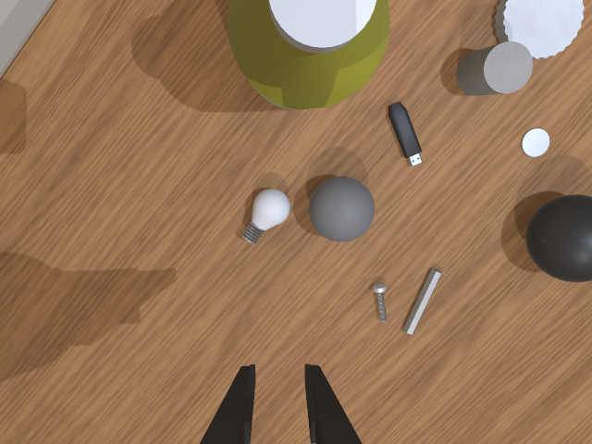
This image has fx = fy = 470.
3D dist the bottle near <310, 33> to the bulb near <266, 214> (mm): 175
3D dist point <384, 193> to the plug near <405, 133> (mm): 43
3D dist the ball near <341, 209> to the bolt near <380, 300> (mm): 88
3D dist point <124, 331> to the cylinder near <495, 69> (mm): 296
